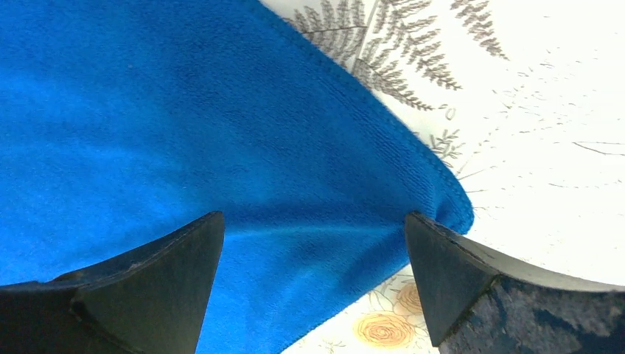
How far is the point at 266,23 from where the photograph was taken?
0.392 ft

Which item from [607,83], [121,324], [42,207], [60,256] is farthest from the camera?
[60,256]

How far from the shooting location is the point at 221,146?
15.2 cm

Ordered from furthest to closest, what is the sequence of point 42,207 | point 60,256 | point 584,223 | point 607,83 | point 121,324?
point 60,256 → point 42,207 → point 584,223 → point 607,83 → point 121,324

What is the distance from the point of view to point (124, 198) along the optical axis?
0.180 meters

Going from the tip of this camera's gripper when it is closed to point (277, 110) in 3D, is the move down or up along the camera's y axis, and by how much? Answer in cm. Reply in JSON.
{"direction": "up", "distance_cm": 4.8}

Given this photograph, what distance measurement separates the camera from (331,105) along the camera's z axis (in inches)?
5.21

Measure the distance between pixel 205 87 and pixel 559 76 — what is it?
138 millimetres

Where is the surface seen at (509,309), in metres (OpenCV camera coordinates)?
(0.043, 0.028, 0.069)

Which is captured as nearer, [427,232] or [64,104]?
[427,232]

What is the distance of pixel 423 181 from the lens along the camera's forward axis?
142mm

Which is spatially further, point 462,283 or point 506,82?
point 506,82

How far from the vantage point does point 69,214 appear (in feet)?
0.634

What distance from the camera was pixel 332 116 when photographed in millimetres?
135

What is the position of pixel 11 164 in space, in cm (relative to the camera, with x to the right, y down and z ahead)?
(-17.1, -0.9, 17.7)

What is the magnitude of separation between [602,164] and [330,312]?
0.156 m

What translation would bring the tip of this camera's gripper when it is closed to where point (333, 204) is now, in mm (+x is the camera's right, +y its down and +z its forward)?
(10, -6, 8)

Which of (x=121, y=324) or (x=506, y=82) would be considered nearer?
(x=121, y=324)

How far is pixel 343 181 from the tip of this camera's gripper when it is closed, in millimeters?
22

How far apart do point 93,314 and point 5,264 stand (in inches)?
9.77

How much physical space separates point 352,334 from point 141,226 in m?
0.150

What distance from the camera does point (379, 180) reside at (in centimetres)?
14.7

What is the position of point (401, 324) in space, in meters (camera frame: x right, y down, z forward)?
(0.054, 0.089, 0.199)

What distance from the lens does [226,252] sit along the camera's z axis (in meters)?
0.188

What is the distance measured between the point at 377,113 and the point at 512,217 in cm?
8.1

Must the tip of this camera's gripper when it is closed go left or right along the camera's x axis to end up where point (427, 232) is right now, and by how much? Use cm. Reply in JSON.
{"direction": "right", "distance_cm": 4.3}

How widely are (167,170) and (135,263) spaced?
0.088 metres
